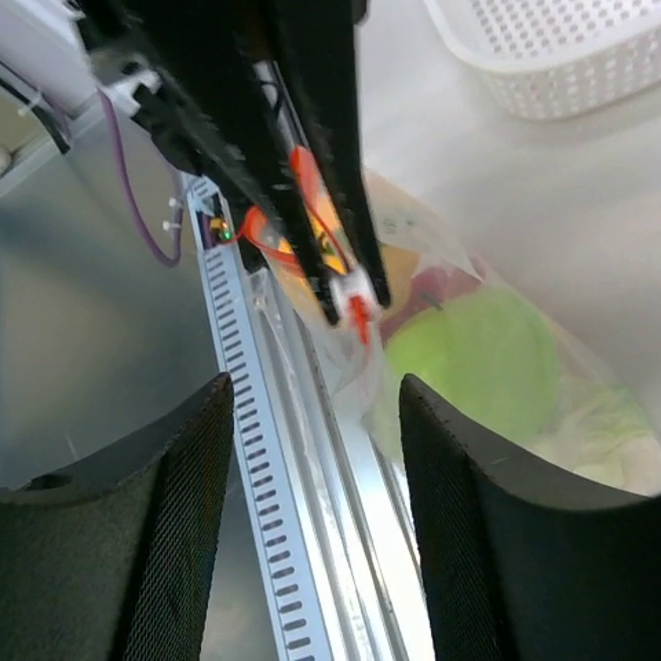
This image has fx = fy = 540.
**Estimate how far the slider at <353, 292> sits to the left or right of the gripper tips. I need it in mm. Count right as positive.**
+11

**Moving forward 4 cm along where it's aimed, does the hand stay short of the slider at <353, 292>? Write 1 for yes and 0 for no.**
0

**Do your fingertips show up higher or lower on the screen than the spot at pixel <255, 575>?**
higher

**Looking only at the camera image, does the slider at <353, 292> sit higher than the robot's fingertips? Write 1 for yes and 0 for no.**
1

